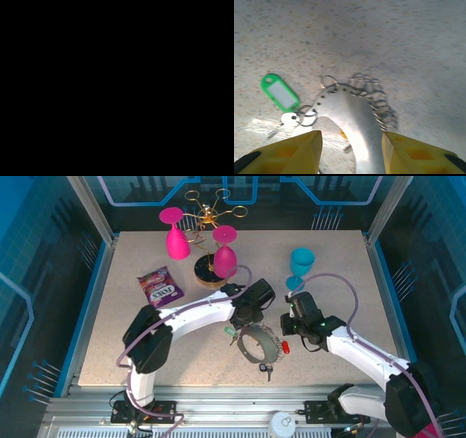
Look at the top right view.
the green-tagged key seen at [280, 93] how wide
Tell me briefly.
The breadth of the green-tagged key seen at [280, 93] is about 2.3 cm.
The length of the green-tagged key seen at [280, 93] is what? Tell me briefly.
The physical length of the green-tagged key seen at [280, 93] comes to roughly 5.0 cm.
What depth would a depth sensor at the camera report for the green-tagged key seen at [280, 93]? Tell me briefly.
Along the camera's viewing axis, the green-tagged key seen at [280, 93] is 15.5 cm out.
